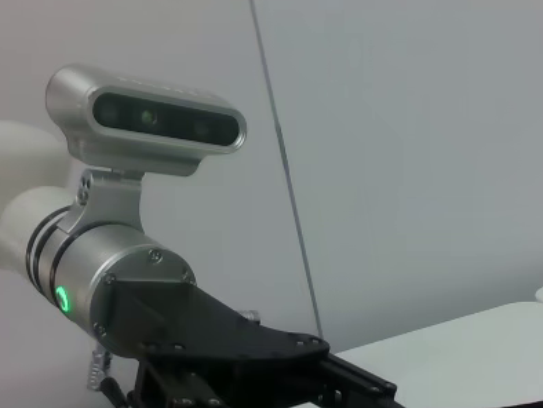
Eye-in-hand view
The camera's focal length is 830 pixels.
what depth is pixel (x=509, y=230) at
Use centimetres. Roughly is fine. Roughly 91cm.
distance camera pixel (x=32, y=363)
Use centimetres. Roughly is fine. Roughly 82cm.
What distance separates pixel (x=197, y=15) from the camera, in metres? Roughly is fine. Roughly 0.79m.
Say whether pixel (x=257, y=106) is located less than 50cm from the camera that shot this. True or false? False.
